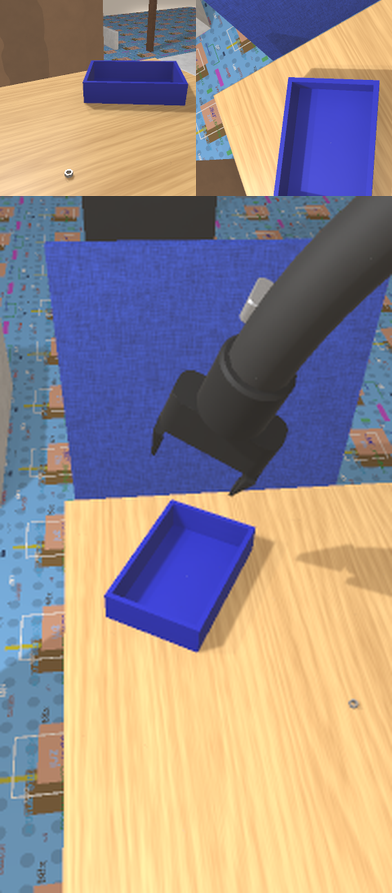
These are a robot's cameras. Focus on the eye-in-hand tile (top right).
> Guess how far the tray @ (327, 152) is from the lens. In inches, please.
14.9 inches
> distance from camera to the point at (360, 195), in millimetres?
353 millimetres
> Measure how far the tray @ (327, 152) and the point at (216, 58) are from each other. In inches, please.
40.7 inches
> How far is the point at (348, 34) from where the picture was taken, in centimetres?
40.6 centimetres
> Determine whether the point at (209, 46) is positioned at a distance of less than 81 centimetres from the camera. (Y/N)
N
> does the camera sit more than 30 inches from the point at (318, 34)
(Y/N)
Y
